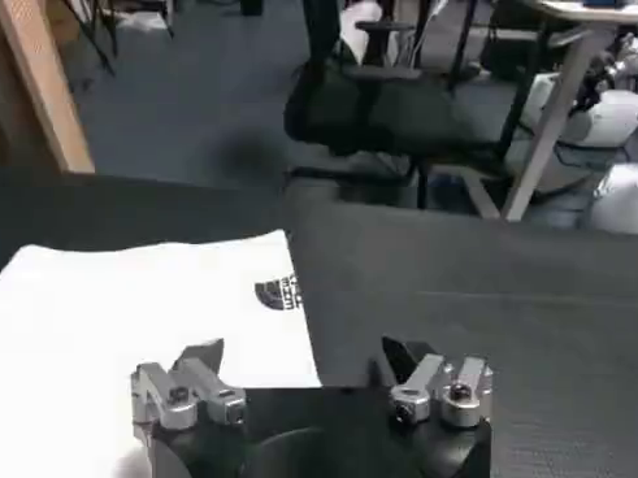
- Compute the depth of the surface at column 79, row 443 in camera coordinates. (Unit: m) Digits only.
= 0.18
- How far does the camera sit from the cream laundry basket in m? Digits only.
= No cream laundry basket in this image
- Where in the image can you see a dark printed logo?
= column 278, row 292
